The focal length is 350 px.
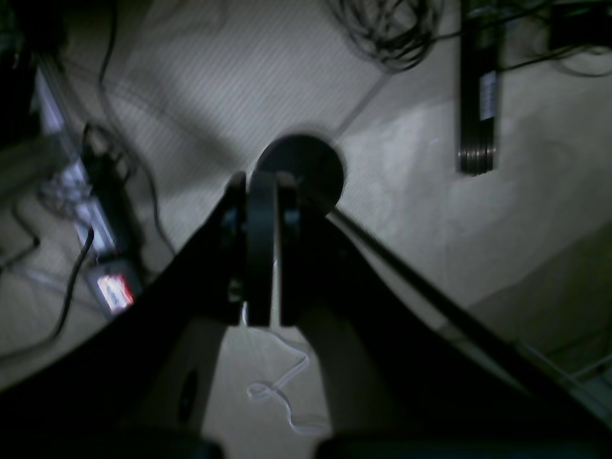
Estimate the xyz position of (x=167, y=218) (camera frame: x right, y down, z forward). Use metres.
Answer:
(-0.121, -0.009, 0.293)

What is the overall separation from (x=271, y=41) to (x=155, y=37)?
0.281 ft

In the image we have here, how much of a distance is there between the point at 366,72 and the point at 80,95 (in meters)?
0.23

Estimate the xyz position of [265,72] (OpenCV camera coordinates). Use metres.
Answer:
(-0.033, -0.124, 0.274)

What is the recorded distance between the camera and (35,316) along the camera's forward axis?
29.7cm

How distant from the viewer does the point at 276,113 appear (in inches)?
11.38

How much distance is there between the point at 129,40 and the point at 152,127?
0.06 m

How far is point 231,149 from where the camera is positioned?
0.29 m

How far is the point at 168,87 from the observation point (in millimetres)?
255

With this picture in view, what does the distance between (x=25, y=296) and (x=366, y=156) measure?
334mm

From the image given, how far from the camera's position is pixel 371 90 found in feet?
1.01

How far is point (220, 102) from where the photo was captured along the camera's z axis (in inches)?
10.70

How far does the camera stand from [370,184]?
0.34 m

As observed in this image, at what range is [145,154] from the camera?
0.880 feet

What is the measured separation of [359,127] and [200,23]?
15.4 cm

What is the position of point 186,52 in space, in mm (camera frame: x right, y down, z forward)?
(-89, -131, 250)

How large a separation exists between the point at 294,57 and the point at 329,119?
0.06 metres

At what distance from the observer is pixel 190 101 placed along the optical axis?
0.866 feet
